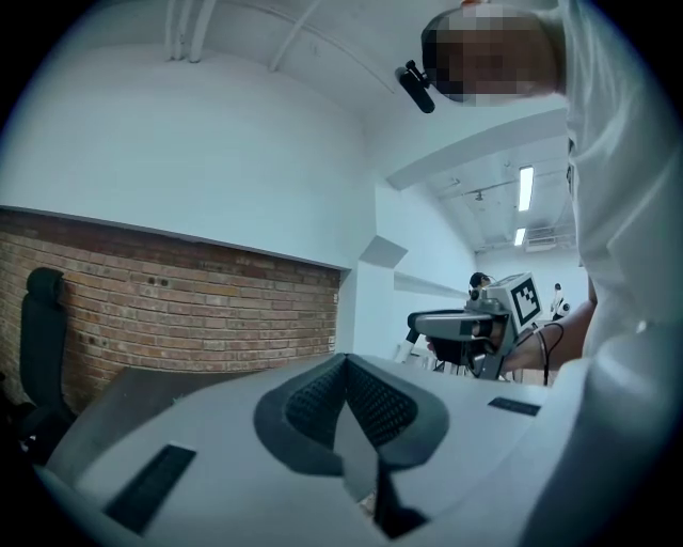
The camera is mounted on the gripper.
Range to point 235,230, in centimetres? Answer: 66.1 cm.
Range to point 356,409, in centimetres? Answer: 8.5 cm.
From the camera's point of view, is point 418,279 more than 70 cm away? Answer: Yes.
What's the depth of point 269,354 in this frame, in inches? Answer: 32.5 in.
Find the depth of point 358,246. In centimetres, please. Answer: 105.6 cm.
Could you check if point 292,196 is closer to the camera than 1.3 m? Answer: Yes.
